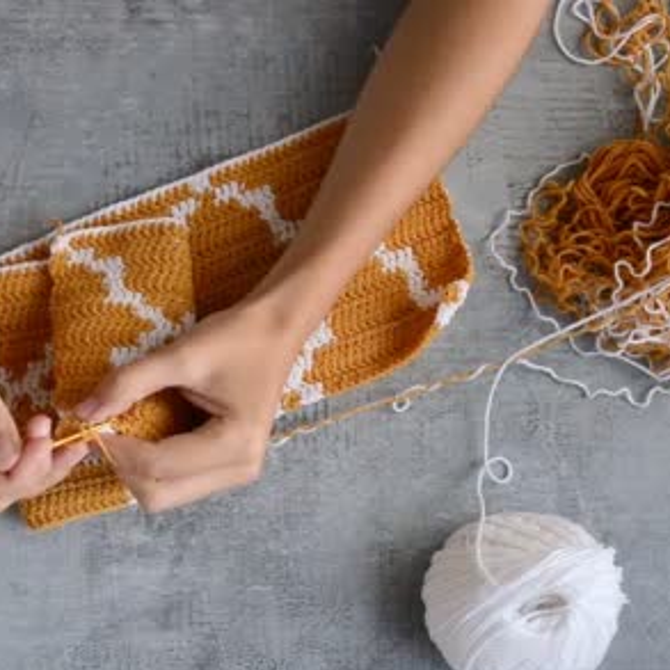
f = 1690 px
camera to the white yarn ball distance pls
Roughly is fine.
746mm
Would you say the spot at (x=506, y=17) lies more than 1600mm from where the camera is? Write 1 for yes and 0 for no.
0
Report the depth value at the spot at (x=177, y=136). Roughly is fine.
814mm
Is the spot at (x=442, y=511) less than 600mm from the camera? Write 1 for yes and 0 for no.
0
